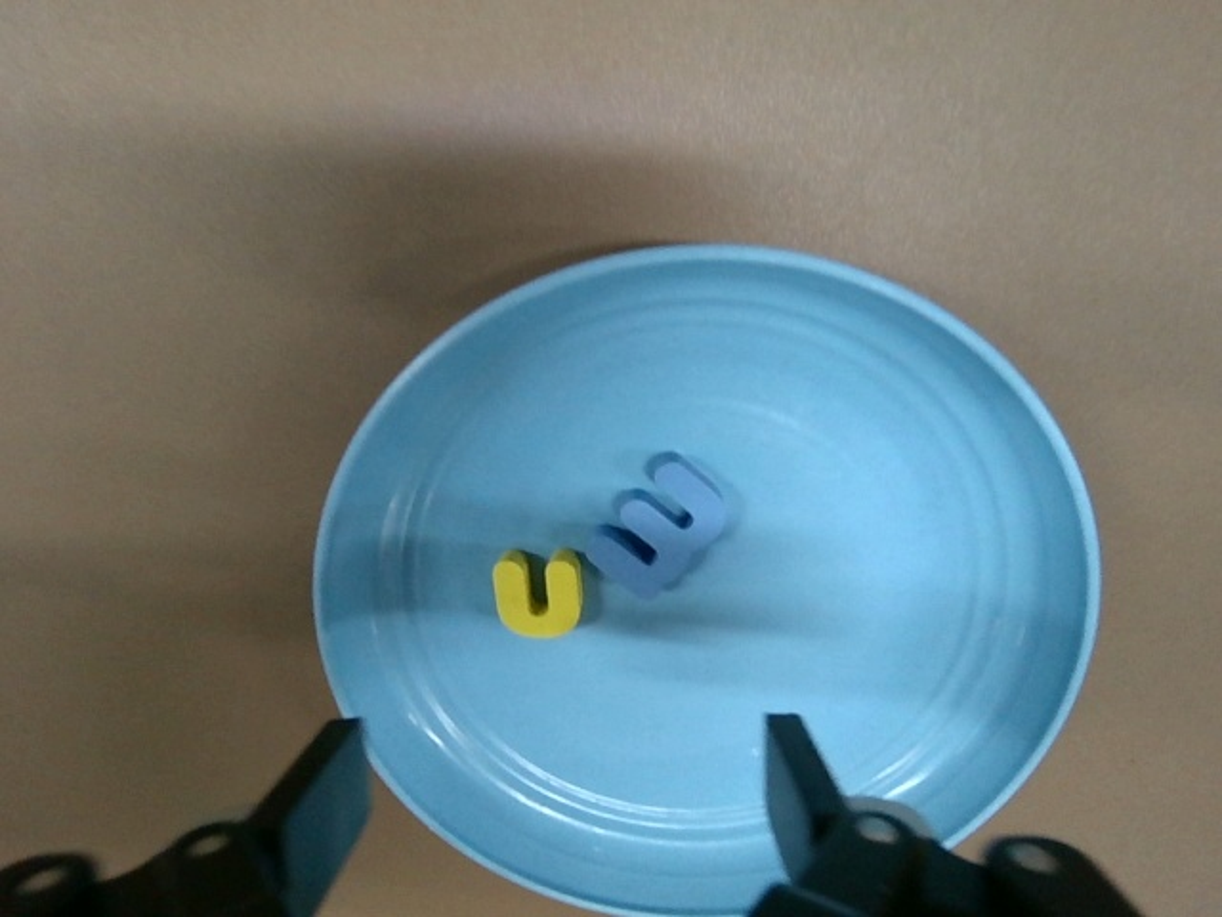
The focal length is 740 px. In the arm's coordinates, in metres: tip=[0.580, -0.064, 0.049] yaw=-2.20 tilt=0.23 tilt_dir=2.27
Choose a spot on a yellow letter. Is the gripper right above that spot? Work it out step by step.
Yellow letter: pixel (539, 621)
Where the gripper would land: (584, 619)
Gap right in the image ≈ -0.011 m
Gap up in the image ≈ 0.003 m
Image right, in the arm's axes = (cos(yaw), sin(yaw)) = (cos(-2.20), sin(-2.20)) = (-0.589, -0.808)
Image up, in the arm's axes = (-sin(yaw), cos(yaw)) = (0.808, -0.589)
Move = gap right · image right + gap up · image up = -0.011 · (-0.589, -0.808) + 0.003 · (0.808, -0.589) = (0.009, 0.007) m
Goal = tip + move = (0.580, -0.064) + (0.009, 0.007) = (0.589, -0.057) m
Length of the move = √(0.009² + 0.007²) = 0.011 m
Lined up (within 0.02 m)? 0.011 < 0.02, so yes
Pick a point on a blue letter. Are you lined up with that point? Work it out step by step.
Blue letter: pixel (661, 522)
Where the gripper would land: (584, 619)
Gap right in the image ≈ 0.022 m
Gap up in the image ≈ 0.031 m
Image right, in the arm's axes = (cos(yaw), sin(yaw)) = (cos(-2.20), sin(-2.20)) = (-0.589, -0.808)
Image up, in the arm's axes = (-sin(yaw), cos(yaw)) = (0.808, -0.589)
Move = gap right · image right + gap up · image up = 0.022 · (-0.589, -0.808) + 0.031 · (0.808, -0.589) = (0.012, -0.036) m
Goal = tip + move = (0.580, -0.064) + (0.012, -0.036) = (0.592, -0.100) m
Length of the move = √(0.012² + (-0.036)²) = 0.038 m
Lined up (within 0.02 m)? 0.038 ≥ 0.02, so no
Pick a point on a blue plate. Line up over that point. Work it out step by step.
Blue plate: pixel (917, 480)
Where the gripper would land: (584, 619)
Gap right in the image ≈ 0.086 m
Gap up in the image ≈ 0.043 m
Image right, in the arm's axes = (cos(yaw), sin(yaw)) = (cos(-2.20), sin(-2.20)) = (-0.589, -0.808)
Image up, in the arm's axes = (-sin(yaw), cos(yaw)) = (0.808, -0.589)
Move = gap right · image right + gap up · image up = 0.086 · (-0.589, -0.808) + 0.043 · (0.808, -0.589) = (-0.016, -0.095) m
Goal = tip + move = (0.580, -0.064) + (-0.016, -0.095) = (0.564, -0.159) m
Length of the move = √((-0.016)² + (-0.095)²) = 0.096 m
Already lined up (within 0.02 m)? 0.096 ≥ 0.02, so no
